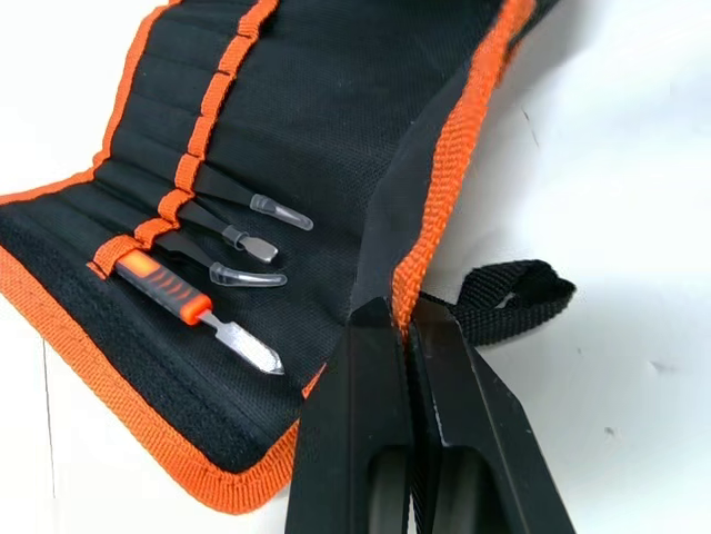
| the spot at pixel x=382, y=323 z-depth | 3.1 inches |
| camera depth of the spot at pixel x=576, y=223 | 4.1 inches |
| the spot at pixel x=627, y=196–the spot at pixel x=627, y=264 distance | 0.6 inches |
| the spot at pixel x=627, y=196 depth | 4.0 inches |
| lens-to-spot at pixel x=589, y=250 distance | 4.0 inches |
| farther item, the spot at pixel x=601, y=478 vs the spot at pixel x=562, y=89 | The spot at pixel x=562, y=89 |
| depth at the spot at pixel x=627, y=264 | 3.9 inches |
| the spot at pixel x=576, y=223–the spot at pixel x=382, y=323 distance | 2.3 inches |
